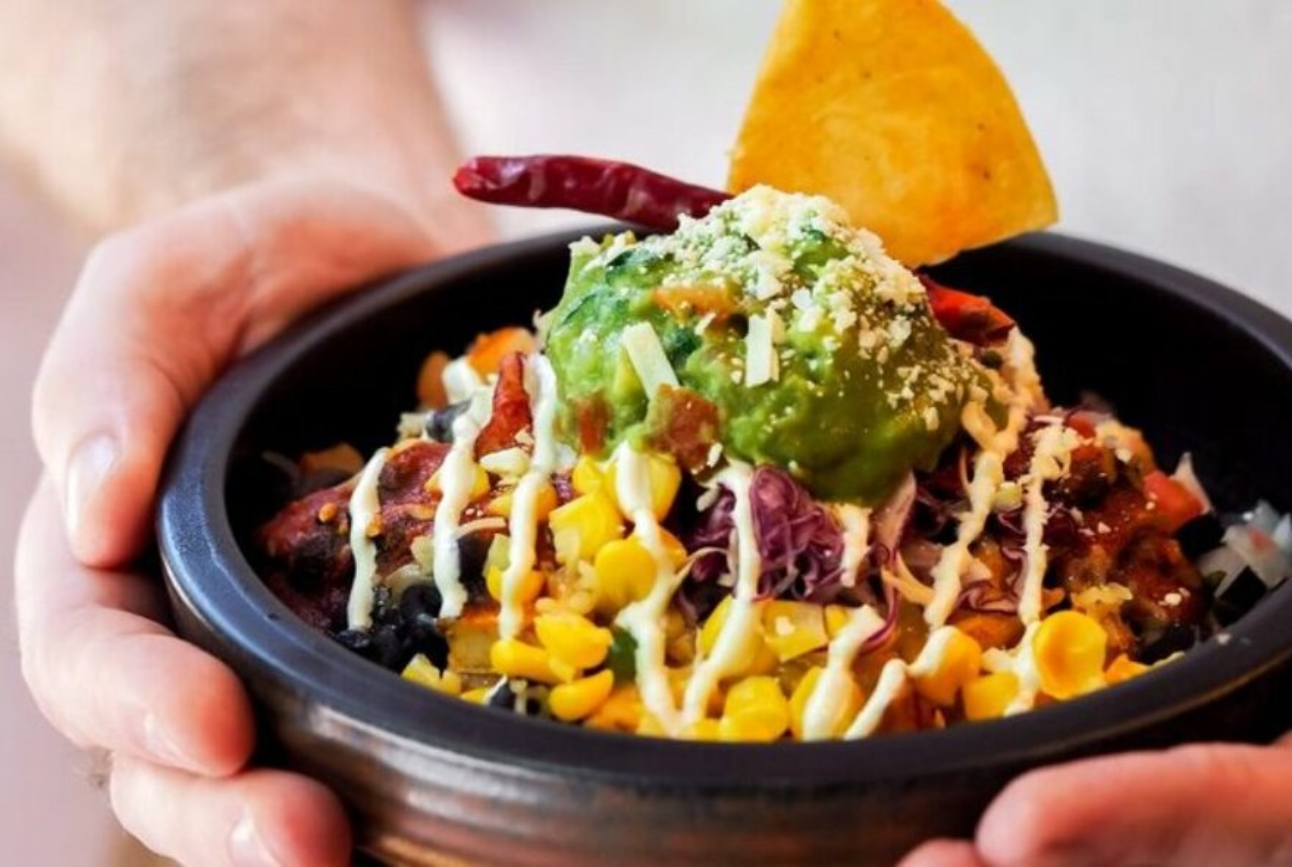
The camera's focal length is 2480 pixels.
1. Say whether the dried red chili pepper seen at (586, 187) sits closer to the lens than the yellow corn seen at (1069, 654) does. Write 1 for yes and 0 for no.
0
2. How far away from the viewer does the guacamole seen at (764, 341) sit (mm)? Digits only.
330
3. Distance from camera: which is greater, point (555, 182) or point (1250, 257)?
point (1250, 257)
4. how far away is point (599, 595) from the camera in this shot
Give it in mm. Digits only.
326
